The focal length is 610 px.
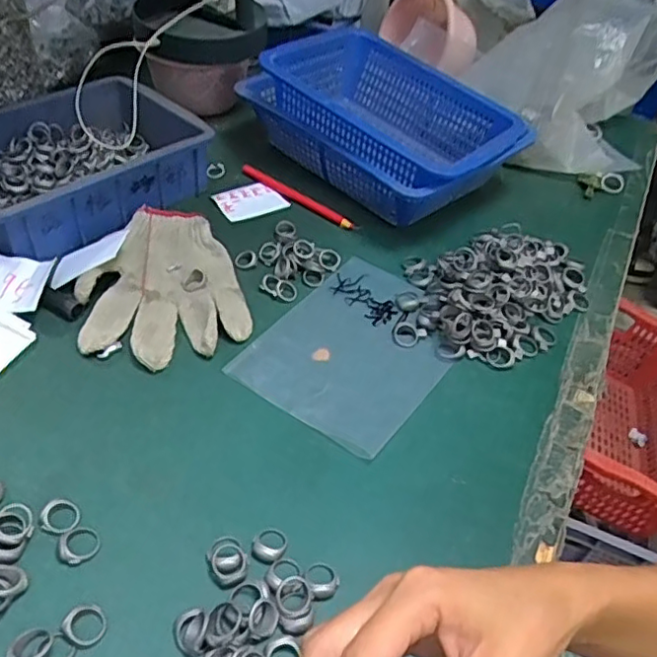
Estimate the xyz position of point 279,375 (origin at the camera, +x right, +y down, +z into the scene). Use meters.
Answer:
(-0.041, 0.039, 0.512)

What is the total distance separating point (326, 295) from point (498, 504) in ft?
0.815

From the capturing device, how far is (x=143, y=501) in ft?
1.370

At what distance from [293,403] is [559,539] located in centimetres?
21.6

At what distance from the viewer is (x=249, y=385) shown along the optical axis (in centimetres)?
50.0

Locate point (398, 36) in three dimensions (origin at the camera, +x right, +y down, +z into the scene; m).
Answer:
(0.120, -0.506, 1.062)

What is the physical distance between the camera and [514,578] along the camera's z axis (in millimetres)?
271

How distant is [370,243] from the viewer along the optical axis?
2.153 feet

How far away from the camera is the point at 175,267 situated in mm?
592

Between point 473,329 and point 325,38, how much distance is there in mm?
472

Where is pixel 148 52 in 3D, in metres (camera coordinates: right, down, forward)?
(-0.220, -0.337, 0.752)

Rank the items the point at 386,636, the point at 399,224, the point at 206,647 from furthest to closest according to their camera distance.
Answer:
the point at 399,224 → the point at 206,647 → the point at 386,636

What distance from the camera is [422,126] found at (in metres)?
0.805

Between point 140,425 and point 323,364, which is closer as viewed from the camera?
point 140,425

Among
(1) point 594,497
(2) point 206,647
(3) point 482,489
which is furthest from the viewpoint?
(1) point 594,497

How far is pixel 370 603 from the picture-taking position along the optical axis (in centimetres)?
26.8

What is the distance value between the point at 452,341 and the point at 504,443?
10.4 cm

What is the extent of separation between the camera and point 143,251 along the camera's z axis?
59.1 centimetres

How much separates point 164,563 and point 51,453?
0.123m

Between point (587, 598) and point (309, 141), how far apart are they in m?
0.568

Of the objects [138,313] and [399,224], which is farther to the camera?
[399,224]

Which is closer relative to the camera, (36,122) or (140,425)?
(140,425)

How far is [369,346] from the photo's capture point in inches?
21.63
